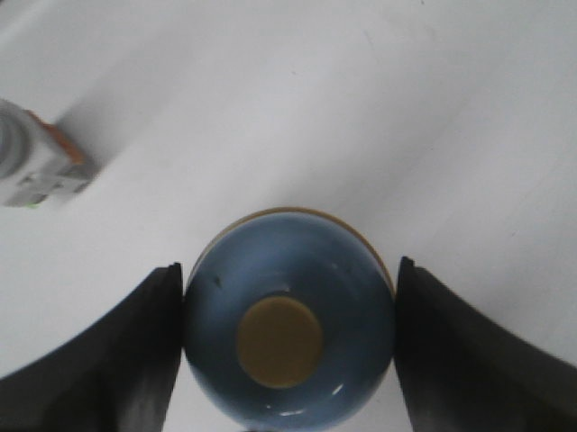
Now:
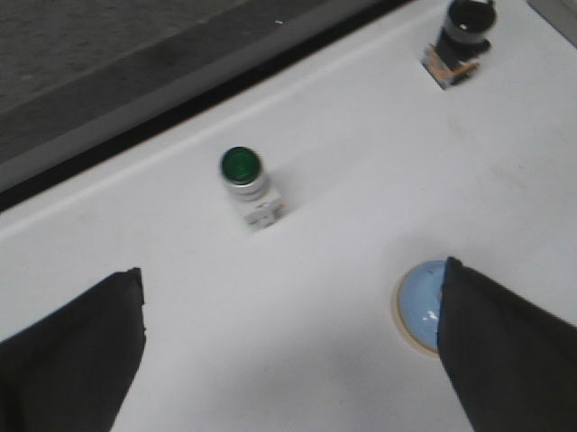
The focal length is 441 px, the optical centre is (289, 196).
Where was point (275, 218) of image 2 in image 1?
[89, 178]
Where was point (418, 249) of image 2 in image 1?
[296, 166]
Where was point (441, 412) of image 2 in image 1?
hidden
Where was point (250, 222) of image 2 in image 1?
[32, 202]
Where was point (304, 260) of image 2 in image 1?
[144, 227]
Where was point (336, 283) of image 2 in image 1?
[196, 246]
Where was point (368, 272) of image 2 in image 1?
[234, 218]
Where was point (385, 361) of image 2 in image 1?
hidden
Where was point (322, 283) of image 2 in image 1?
[176, 251]
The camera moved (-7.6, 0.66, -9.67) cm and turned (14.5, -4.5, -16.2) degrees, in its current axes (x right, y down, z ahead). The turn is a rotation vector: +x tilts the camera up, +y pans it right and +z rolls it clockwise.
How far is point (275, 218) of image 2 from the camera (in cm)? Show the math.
Match in image 1: (89, 178)
Lens distortion: small
With the camera's turn undone = (89, 178) rotated by (-14.5, 4.5, 16.2) degrees = (125, 239)
Disparity in x = 125 − 275 = -150 px
Pixels from centre = 125 − 289 = -164 px
Depth = (focal length × move right − pixels from centre × move ahead) / disparity = (441 × (-7.6) − (-164) × (-9.67)) / (-150) = (-3351.6 − 1585.88) / (-150) = -4937.48 / (-150) = 32.9 cm
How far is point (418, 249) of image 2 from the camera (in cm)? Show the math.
Match in image 1: (296, 166)
Lens distortion: small
With the camera's turn undone = (296, 166) rotated by (-14.5, 4.5, 16.2) degrees = (323, 285)
Disparity in x = 323 − 418 = -95 px
Pixels from centre = 323 − 289 = 34 px
Depth = (focal length × move right − pixels from centre × move ahead) / disparity = (441 × (-7.6) − 34 × (-9.67)) / (-95) = (-3351.6 − (-328.78)) / (-95) = -3022.82 / (-95) = 31.8 cm
